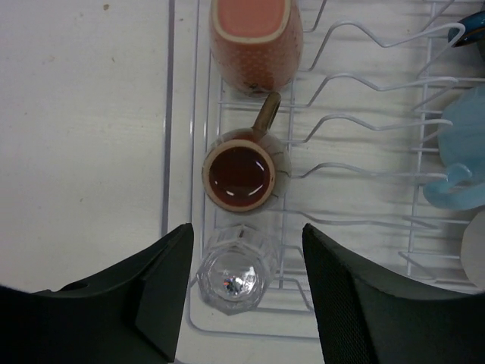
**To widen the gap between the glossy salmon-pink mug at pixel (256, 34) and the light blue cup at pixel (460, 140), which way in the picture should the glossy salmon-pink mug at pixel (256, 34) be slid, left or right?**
left

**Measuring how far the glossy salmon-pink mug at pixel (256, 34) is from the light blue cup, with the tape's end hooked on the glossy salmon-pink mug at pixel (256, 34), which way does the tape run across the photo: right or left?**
right

